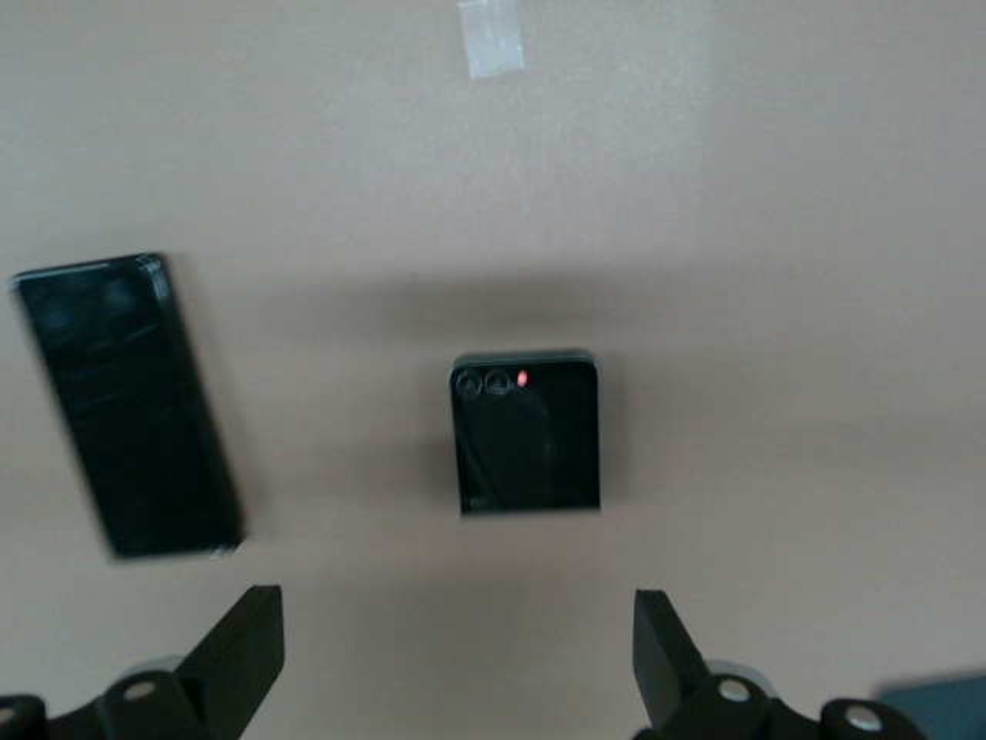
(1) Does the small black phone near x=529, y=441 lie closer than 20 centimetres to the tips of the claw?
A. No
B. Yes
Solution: B. Yes
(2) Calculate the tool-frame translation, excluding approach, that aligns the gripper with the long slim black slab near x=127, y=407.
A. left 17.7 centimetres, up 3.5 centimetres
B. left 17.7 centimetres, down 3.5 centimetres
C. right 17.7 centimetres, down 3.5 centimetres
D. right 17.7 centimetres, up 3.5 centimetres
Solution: A. left 17.7 centimetres, up 3.5 centimetres
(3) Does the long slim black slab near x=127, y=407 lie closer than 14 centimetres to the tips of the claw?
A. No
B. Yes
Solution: A. No
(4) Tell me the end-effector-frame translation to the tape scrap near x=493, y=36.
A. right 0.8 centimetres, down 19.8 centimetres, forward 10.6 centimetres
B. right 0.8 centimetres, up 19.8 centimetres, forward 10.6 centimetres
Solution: B. right 0.8 centimetres, up 19.8 centimetres, forward 10.6 centimetres
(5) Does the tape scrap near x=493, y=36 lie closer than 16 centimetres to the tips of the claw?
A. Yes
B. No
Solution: B. No
